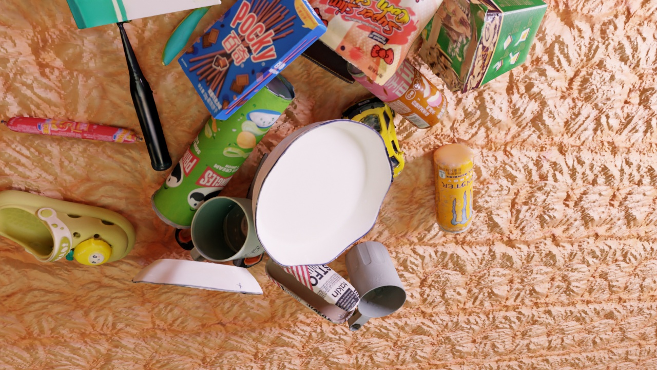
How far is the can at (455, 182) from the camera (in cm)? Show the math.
Edges: (453, 143), (453, 233)
True size ≈ 14.0 cm
Size in the image = 233 - 143 = 90 px
Focal length ≈ 470 px
Depth = focal length × true size / size in the image = 470 × 14.0 / 90 = 73.1 cm
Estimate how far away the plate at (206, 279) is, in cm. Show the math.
Edges: (133, 278), (263, 292)
True size ≈ 18.5 cm
Size in the image = √((263 - 133)² + (292 - 278)²) = 131 px
Depth = focal length × true size / size in the image = 470 × 18.5 / 131 = 66.4 cm
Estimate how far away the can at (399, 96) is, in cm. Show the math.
Edges: (347, 63), (430, 127)
True size ≈ 13.3 cm
Size in the image = √((430 - 347)² + (127 - 63)²) = 105 px
Depth = focal length × true size / size in the image = 470 × 13.3 / 105 = 59.5 cm
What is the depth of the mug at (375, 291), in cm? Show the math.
Edges: (358, 243), (358, 329)
True size ≈ 14.7 cm
Size in the image = 329 - 243 = 86 px
Depth = focal length × true size / size in the image = 470 × 14.7 / 86 = 80.3 cm
